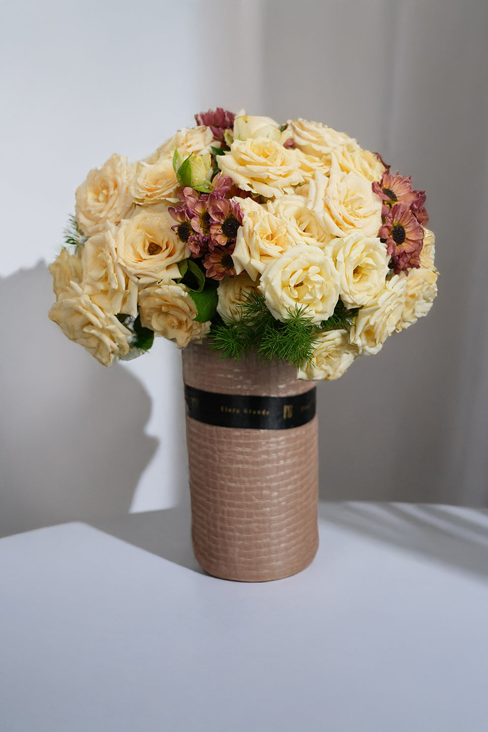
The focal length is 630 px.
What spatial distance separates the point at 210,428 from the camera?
822 millimetres

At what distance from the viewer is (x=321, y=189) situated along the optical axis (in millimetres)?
685

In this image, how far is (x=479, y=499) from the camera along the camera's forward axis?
4.41ft

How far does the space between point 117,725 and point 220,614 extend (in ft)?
0.67

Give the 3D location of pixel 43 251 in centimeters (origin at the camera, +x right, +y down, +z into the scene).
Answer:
(-38, -22, 121)

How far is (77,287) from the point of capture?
28.7 inches

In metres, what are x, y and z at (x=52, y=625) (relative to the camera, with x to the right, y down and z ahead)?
(-0.23, 0.32, 0.77)

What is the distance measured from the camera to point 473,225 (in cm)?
125

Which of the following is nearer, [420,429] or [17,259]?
[17,259]

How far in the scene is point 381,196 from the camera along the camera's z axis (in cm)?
72

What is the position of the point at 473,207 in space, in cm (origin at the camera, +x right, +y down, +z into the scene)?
(45, -31, 125)

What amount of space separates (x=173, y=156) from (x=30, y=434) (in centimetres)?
72

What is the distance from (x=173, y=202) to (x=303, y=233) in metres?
0.16

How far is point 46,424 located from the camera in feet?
4.17

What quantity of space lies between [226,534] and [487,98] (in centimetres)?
94

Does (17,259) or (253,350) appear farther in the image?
(17,259)

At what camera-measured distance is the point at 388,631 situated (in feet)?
2.47

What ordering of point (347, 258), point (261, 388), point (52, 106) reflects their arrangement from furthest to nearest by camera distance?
point (52, 106) → point (261, 388) → point (347, 258)

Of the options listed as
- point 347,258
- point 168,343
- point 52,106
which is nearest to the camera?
point 347,258

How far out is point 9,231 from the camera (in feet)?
3.83

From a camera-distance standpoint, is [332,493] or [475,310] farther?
[332,493]

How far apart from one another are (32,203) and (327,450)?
0.85 m

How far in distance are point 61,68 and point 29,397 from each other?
24.3 inches
